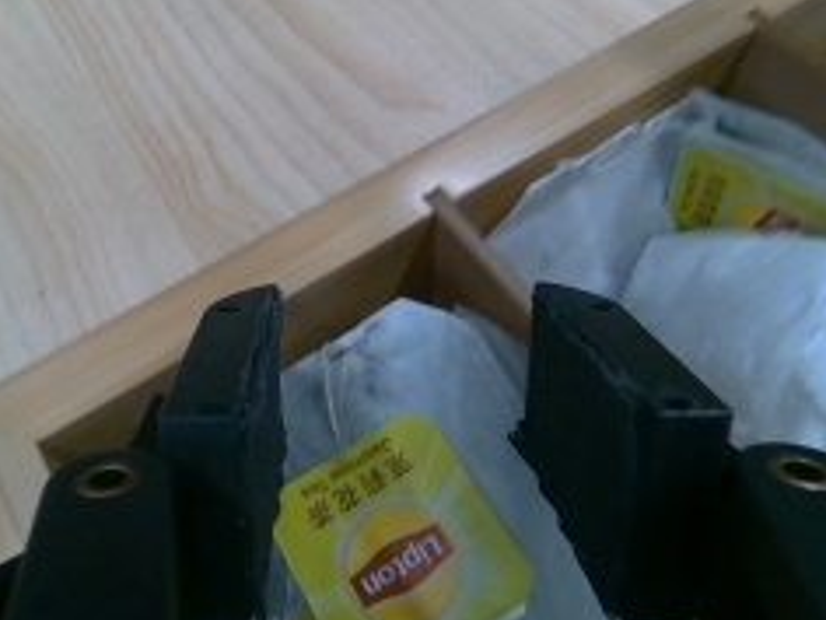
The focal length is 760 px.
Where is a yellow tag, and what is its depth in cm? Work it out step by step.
Position in the image: (407, 562)
Edges: (312, 607), (489, 501)
Span in the image = √((489 - 312)² + (607 - 501)²) = 206 px
Actual span ≈ 2.8 cm
Distance = focal length · actual span / span in the image = 760 · 2.8 / 206 = 10.3 cm
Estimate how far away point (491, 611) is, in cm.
9.7
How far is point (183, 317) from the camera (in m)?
0.11
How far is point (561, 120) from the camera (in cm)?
12.3
